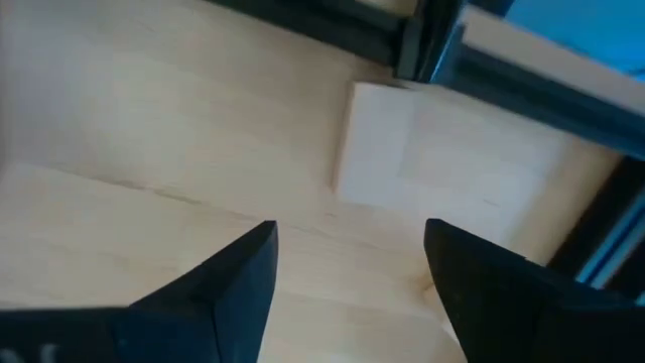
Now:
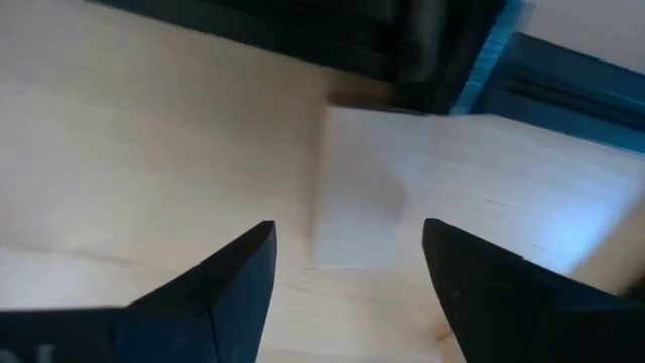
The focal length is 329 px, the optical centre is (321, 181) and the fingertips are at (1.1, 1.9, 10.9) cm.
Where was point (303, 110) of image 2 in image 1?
[333, 84]
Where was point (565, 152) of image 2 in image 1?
[504, 125]
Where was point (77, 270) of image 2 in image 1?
[152, 206]
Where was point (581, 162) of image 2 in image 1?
[514, 134]
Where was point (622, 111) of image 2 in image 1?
[530, 91]
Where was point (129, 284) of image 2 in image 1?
[194, 221]
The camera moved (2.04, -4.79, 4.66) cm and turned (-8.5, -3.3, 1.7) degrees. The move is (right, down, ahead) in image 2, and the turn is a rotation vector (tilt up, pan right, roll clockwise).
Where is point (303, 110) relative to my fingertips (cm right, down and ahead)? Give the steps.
Same point in image 1: (333, 84)
Lens distortion: small
Corrected for the turn = (333, 84) rotated by (8.5, 3.3, -1.7) degrees = (349, 27)
Disparity in y = 27 - 110 = -83 px
Pixels from centre = 27 - 181 = -154 px
Depth = (focal length · move down - pixels from centre · move ahead) / disparity = (329 · (-4.79) - (-154) · 4.66) / (-83) = (-1575.91 - (-717.64)) / (-83) = -858.27 / (-83) = 10.3 cm
Right of the camera = (x - centre x) · depth / focal length = (303 - 321) · 10.3 / 329 = -0.6 cm
Down from the camera = (y - centre y) · depth / focal length = (110 - 181) · 10.3 / 329 = -2.2 cm
From the fingertips = (right, down, depth) - fingertips = (-0.6, -2.2, 10.3) - (1.1, 1.9, 10.9) = (-1.7, -4.1, -0.6) cm
Is that point where the fingertips would close? no
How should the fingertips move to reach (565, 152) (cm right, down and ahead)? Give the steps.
Same point in image 1: (504, 125)
Lens distortion: small
Corrected for the turn = (504, 125) rotated by (8.5, 3.3, -1.7) degrees = (535, 64)
Disparity in y = 64 - 152 = -88 px
Pixels from centre = 64 - 181 = -117 px
Depth = (focal length · move down - pixels from centre · move ahead) / disparity = (329 · (-4.79) - (-117) · 4.66) / (-88) = (-1575.91 - (-545.22)) / (-88) = -1030.69 / (-88) = 11.7 cm
Right of the camera ≈ 8.8 cm
Down from the camera ≈ -1.1 cm
From the fingertips = (right, down, depth) - fingertips = (8.8, -1.1, 11.7) - (1.1, 1.9, 10.9) = (7.7, -3.0, 0.8) cm
Is that point where the fingertips would close? no
